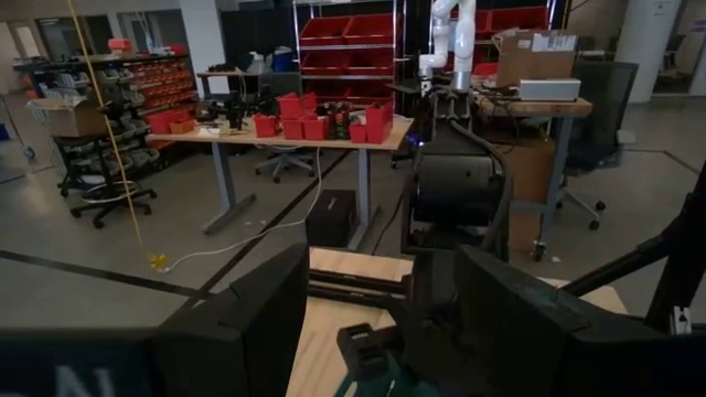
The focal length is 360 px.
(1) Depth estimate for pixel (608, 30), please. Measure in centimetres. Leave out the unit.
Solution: 498.1
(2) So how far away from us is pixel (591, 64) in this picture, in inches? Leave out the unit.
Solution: 104.5
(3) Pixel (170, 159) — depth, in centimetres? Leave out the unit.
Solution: 461.7
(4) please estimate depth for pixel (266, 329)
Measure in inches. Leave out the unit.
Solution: 2.6
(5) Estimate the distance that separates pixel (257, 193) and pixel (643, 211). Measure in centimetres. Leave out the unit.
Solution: 348.9
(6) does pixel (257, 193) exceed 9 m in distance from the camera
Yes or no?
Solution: No
